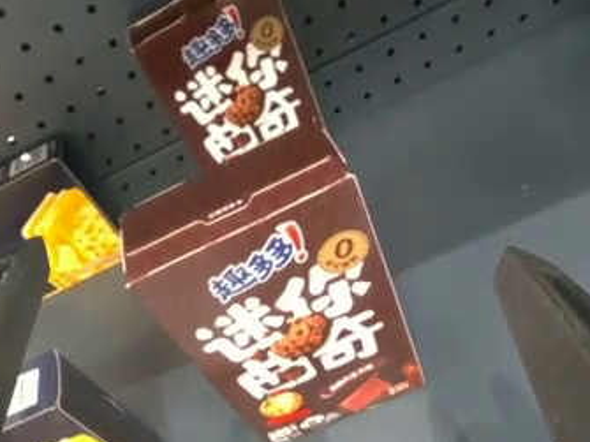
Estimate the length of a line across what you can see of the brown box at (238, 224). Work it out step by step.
Real size ≈ 25.8 cm
Edge pixels: (151, 17), (323, 424)
Size in the image = sqrt((323 - 151)^2 + (424 - 17)^2) = 442 px
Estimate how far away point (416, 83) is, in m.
0.449
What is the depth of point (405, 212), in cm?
38.6
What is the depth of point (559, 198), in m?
0.345
